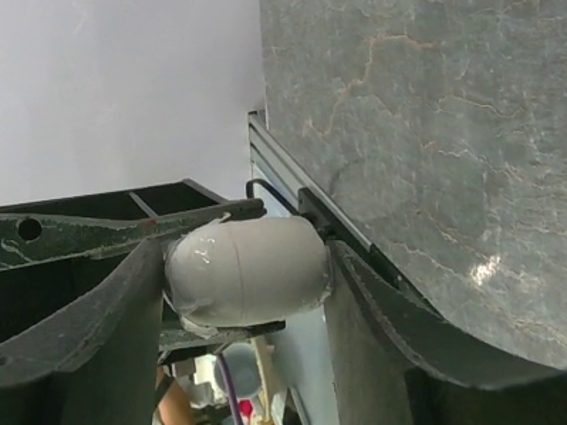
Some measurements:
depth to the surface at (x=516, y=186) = 29.8 centimetres.
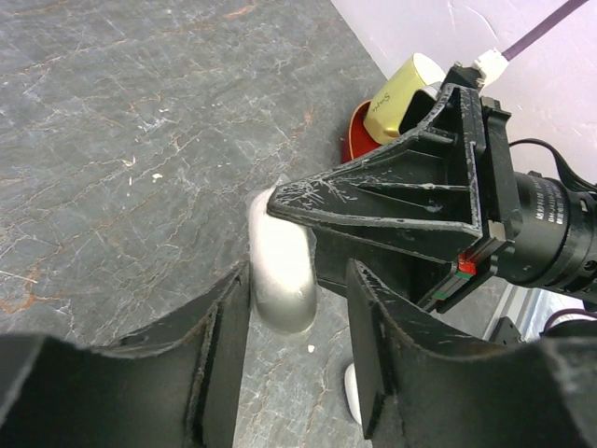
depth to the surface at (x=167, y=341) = 7.5 centimetres.
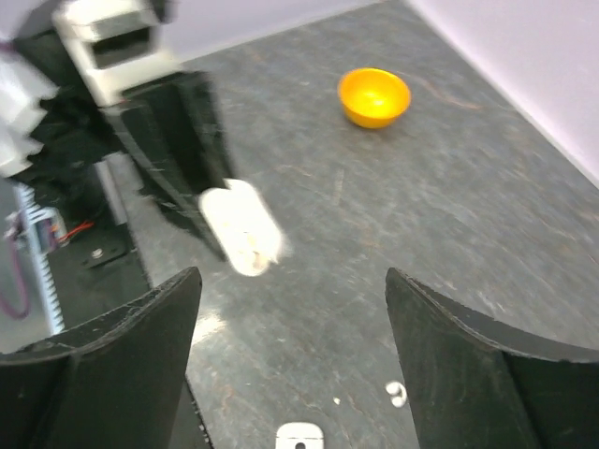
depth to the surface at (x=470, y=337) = 8.0 centimetres.
